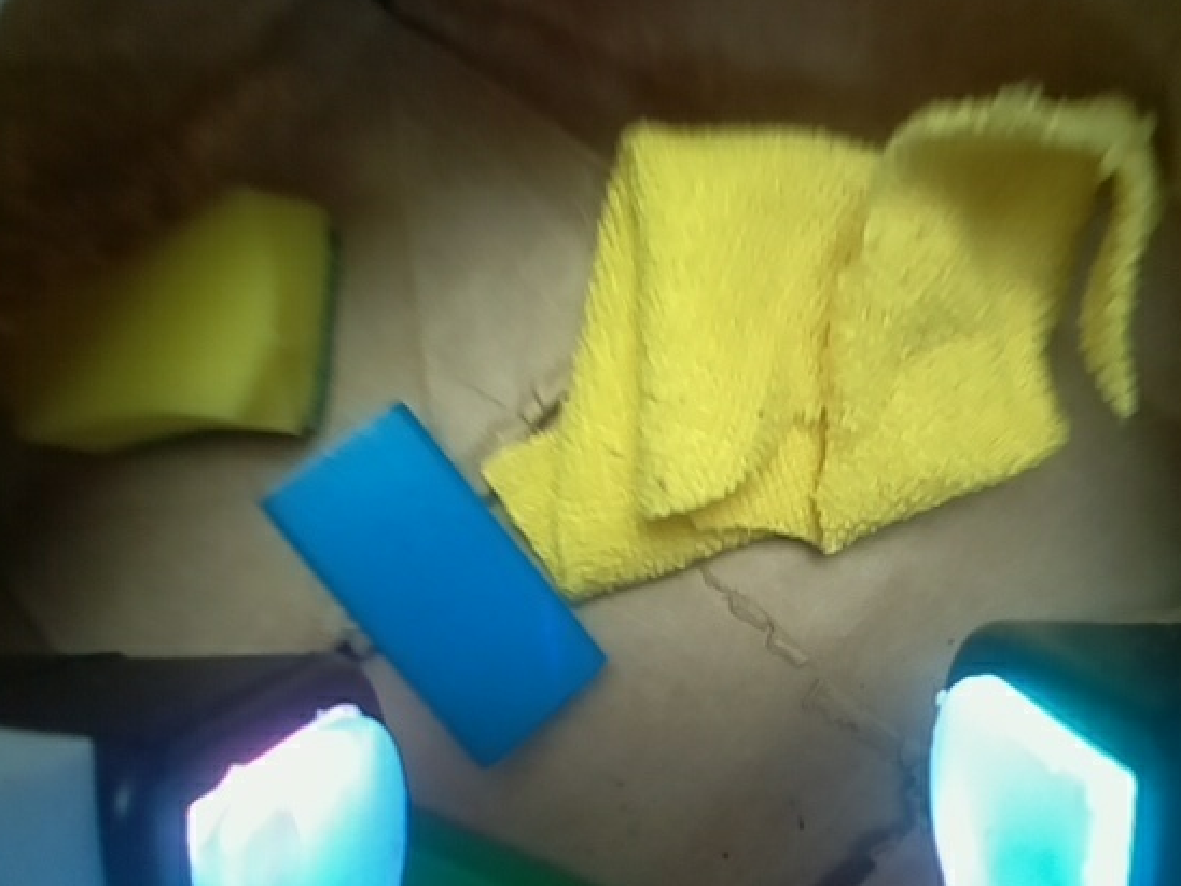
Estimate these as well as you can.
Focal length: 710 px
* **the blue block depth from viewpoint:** 12.0 centimeters
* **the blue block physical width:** 2.8 centimeters
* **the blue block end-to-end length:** 5.9 centimeters
